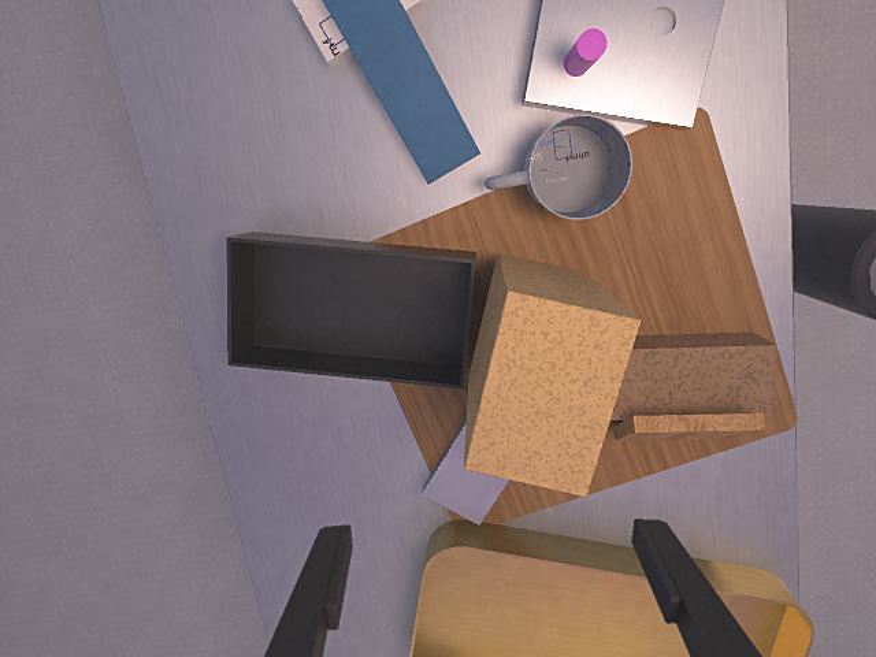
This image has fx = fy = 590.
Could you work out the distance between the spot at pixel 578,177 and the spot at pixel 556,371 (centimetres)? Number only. 21.4
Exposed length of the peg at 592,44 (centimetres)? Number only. 6.2
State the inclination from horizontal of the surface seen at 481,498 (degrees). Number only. 0
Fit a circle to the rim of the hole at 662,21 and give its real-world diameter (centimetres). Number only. 2.0
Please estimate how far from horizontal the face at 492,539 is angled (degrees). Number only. 90
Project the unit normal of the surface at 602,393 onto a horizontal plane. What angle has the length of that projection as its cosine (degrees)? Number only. 90
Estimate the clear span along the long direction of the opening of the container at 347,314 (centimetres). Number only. 19.1
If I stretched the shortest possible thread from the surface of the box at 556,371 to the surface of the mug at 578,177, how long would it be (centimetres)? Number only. 4.2
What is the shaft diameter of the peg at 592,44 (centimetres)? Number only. 1.9
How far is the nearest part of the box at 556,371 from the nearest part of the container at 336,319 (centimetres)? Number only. 0.4
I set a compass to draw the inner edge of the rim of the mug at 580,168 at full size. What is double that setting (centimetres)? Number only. 7.1
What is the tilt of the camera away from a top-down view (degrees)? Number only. 15
